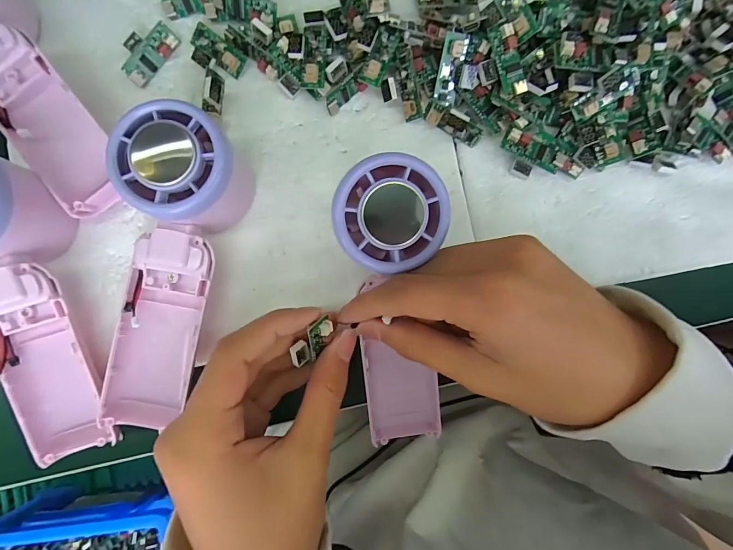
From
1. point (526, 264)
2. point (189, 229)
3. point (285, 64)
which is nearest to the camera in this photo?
point (526, 264)

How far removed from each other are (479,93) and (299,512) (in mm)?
245

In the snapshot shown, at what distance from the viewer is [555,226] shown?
235 mm

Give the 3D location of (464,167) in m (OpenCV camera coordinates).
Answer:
(0.064, -0.070, 0.238)

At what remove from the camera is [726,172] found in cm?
24.3

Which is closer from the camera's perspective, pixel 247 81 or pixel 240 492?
pixel 240 492

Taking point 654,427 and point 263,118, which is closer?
point 654,427

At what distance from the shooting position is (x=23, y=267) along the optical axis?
0.186 m

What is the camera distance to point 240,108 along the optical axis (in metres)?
0.231

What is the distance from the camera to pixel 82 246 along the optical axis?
21.9cm

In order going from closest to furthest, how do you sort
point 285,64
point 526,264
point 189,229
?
1. point 526,264
2. point 189,229
3. point 285,64

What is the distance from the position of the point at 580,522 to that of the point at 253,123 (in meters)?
0.308

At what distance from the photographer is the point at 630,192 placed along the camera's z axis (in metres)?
0.238

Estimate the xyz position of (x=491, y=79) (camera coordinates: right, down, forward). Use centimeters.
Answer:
(7.4, -11.7, 21.9)

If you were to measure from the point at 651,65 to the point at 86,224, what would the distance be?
0.359m

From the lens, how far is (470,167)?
23.7 centimetres

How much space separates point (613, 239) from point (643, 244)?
1.9cm

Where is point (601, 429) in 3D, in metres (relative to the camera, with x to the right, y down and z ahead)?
(0.101, 0.066, 0.158)

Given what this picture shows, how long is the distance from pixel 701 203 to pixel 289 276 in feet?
0.885

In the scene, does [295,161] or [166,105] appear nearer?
[166,105]

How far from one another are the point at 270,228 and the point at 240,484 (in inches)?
5.38

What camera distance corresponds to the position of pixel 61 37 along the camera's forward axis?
22.5cm

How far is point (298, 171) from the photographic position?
228 millimetres
